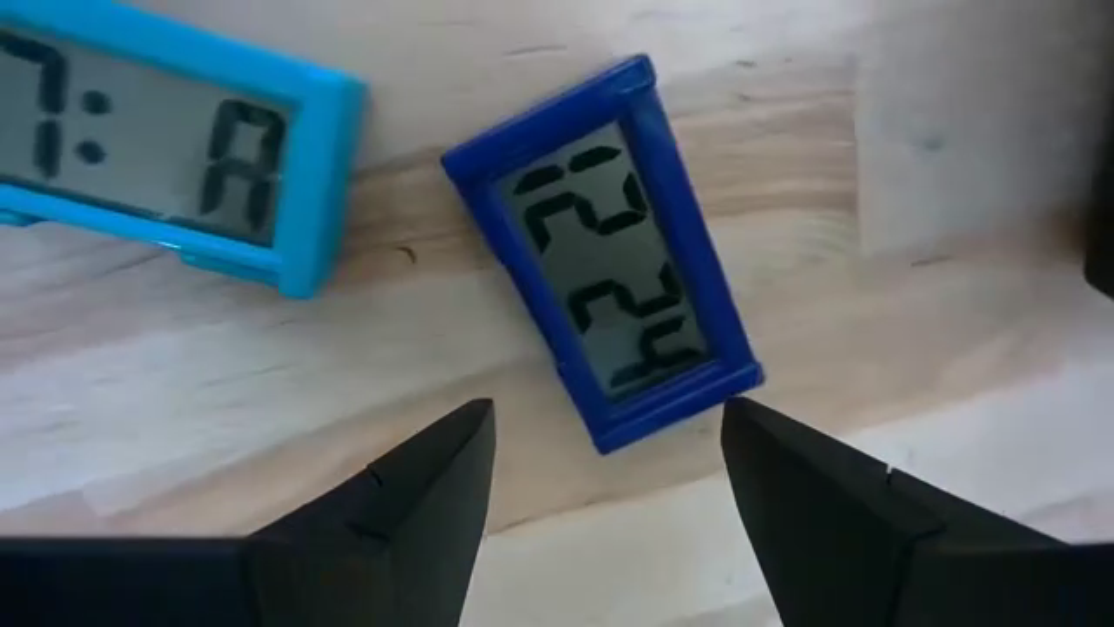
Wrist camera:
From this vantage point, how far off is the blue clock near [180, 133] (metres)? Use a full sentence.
The distance between the lens and the blue clock near [180, 133] is 0.080 metres.
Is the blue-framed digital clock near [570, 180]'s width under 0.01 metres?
No.
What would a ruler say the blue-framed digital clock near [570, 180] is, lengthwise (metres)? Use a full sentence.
The longest side of the blue-framed digital clock near [570, 180] is approximately 0.063 metres.
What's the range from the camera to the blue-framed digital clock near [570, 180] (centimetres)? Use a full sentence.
Seen from the camera, the blue-framed digital clock near [570, 180] lies at a depth of 9.5 centimetres.
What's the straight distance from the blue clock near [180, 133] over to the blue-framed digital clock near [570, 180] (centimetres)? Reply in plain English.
Straight-line distance, the blue clock near [180, 133] to the blue-framed digital clock near [570, 180]: 5.8 centimetres.
